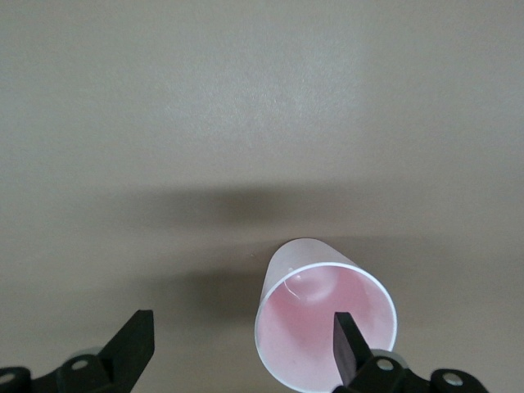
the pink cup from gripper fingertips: 4 inches.
